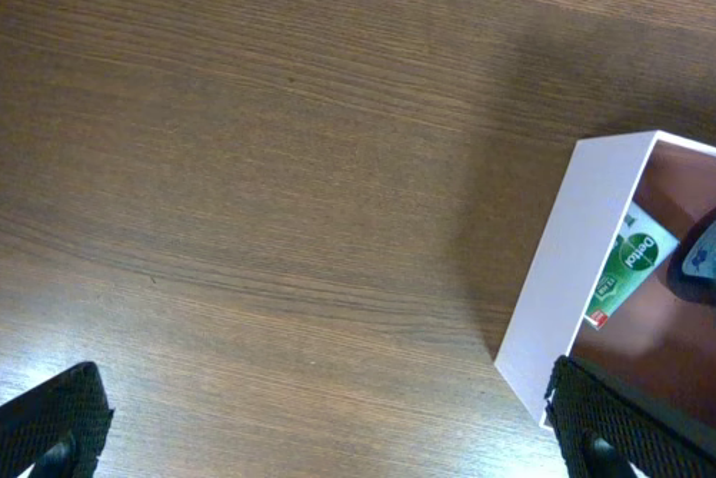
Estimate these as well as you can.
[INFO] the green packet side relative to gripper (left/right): right
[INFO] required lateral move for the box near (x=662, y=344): right
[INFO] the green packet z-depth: 13 inches
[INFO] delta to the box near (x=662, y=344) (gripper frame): right: 10 inches / down: 7 inches / forward: 9 inches
